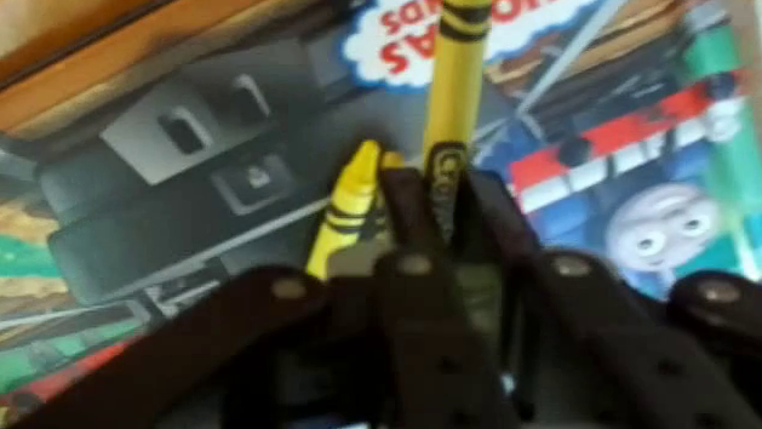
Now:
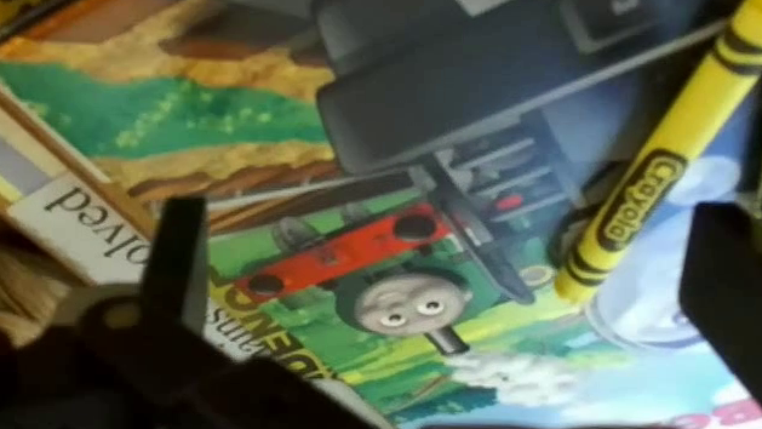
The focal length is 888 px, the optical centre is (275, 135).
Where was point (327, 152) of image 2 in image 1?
[61, 286]
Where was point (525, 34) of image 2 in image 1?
[193, 199]
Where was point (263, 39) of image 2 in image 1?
[2, 196]
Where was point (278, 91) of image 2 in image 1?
[17, 236]
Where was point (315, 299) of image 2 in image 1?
hidden
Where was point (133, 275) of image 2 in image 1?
out of view
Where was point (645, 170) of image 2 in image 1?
hidden
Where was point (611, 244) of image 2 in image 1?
hidden
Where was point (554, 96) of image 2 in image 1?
[225, 247]
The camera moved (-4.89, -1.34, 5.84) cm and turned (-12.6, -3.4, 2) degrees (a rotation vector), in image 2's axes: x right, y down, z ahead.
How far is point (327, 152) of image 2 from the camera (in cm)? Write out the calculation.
Same point in image 1: (61, 286)
Lens distortion: small
Without the rotation = (61, 286) rotated by (12.6, 3.4, -2) degrees = (121, 95)
Shift in x = 121 - 327 = -206 px
Pixels from centre = 121 - 275 = -154 px
Depth = (focal length · move right - pixels from centre · move ahead) / shift = (888 · (-4.89) - (-154) · 5.84) / (-206) = (-4342.32 - (-899.36)) / (-206) = -3442.96 / (-206) = 16.7 cm
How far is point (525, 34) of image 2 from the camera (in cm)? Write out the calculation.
Same point in image 1: (193, 199)
Lens distortion: small
Without the rotation = (193, 199) rotated by (12.6, 3.4, -2) degrees = (245, 5)
Shift in x = 245 - 525 = -280 px
Pixels from centre = 245 - 275 = -30 px
Depth = (focal length · move right - pixels from centre · move ahead) / shift = (888 · (-4.89) - (-30) · 5.84) / (-280) = (-4342.32 - (-175.2)) / (-280) = -4167.12 / (-280) = 14.9 cm
